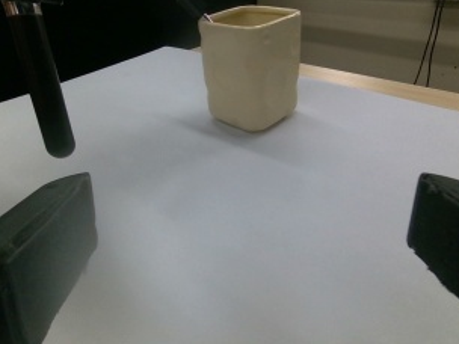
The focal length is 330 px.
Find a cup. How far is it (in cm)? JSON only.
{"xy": [254, 65], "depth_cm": 29.6}
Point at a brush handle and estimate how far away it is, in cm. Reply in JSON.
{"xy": [46, 88], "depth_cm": 17.2}
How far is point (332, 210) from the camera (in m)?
0.242
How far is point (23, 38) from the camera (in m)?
0.160
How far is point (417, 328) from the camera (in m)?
0.167
